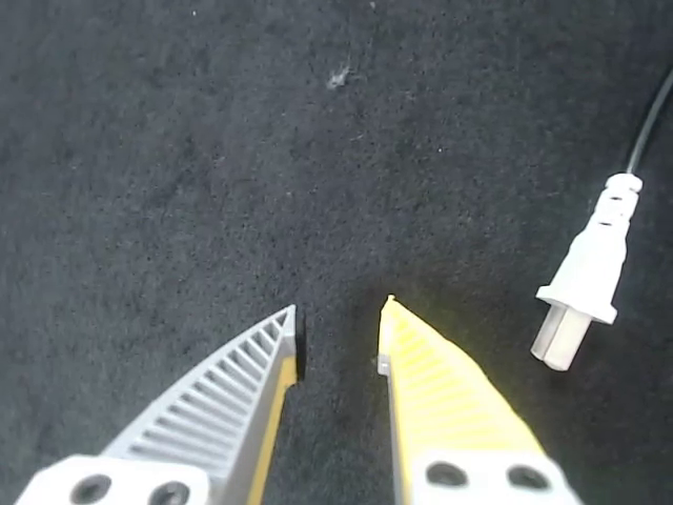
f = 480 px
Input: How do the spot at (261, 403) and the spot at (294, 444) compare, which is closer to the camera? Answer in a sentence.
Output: The nearer one is the spot at (261, 403).
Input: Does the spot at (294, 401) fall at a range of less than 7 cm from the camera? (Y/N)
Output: N
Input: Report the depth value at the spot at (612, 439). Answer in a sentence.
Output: Its depth is about 13.7 cm.
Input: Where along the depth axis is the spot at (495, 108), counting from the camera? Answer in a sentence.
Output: That's 14.3 cm.
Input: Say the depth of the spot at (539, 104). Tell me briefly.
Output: Somewhere near 14.2 cm.
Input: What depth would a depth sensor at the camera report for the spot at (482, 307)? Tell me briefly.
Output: 14.2 cm, roughly.
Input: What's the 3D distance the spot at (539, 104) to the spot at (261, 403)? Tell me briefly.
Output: Best guess: 11.5 cm.
